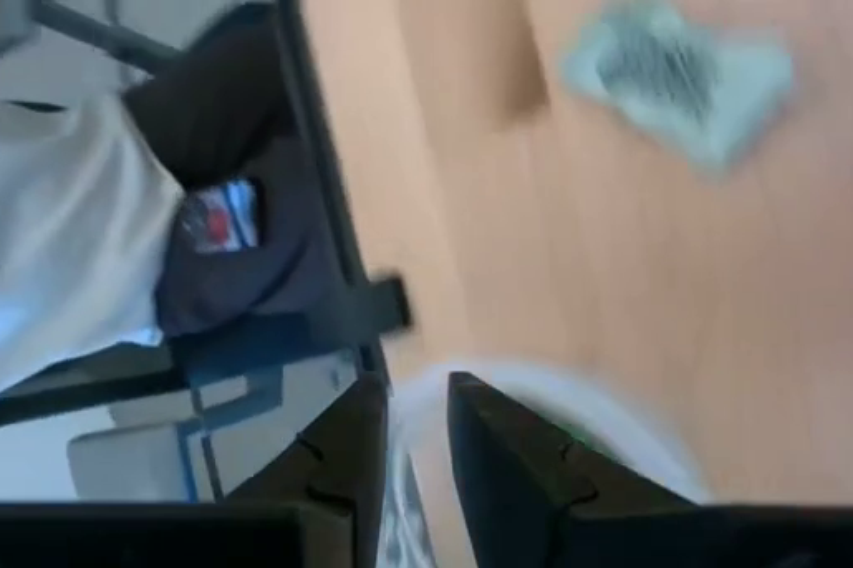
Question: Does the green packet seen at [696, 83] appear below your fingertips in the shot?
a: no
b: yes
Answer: a

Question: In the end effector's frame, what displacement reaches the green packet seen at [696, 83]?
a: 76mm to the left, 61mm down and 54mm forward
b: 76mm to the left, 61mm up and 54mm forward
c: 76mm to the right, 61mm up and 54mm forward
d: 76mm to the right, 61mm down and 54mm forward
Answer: c

